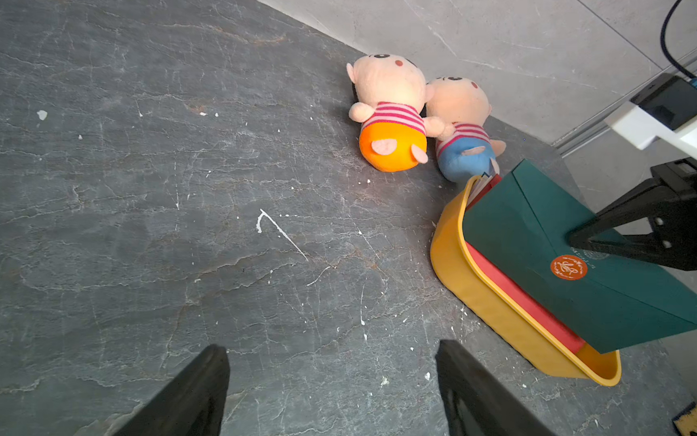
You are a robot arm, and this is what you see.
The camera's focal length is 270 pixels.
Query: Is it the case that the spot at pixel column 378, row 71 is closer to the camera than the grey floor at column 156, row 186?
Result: Nope.
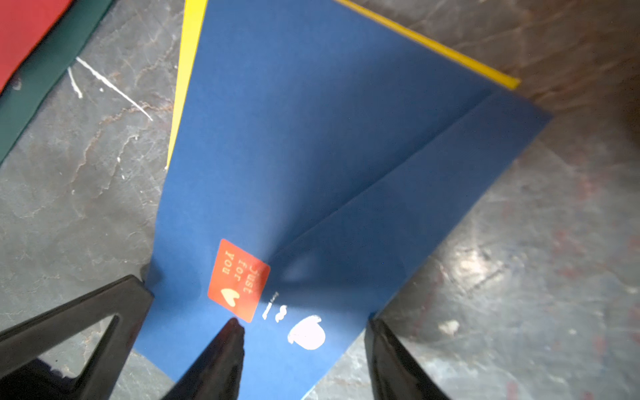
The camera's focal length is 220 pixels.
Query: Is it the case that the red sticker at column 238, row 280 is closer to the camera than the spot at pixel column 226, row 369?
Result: Nope.
